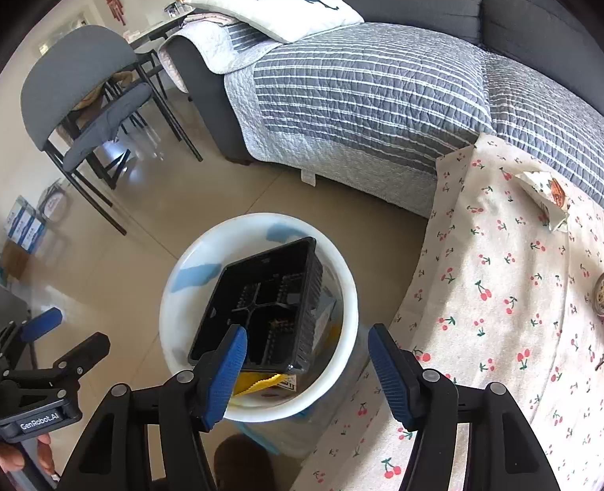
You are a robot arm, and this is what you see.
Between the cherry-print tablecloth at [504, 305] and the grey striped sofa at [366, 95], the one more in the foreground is the cherry-print tablecloth.
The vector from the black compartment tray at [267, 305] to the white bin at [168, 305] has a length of 4 inches.
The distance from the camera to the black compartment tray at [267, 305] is 7 inches.
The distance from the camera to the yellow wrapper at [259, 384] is 7 inches.
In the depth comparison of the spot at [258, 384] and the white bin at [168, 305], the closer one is the spot at [258, 384].
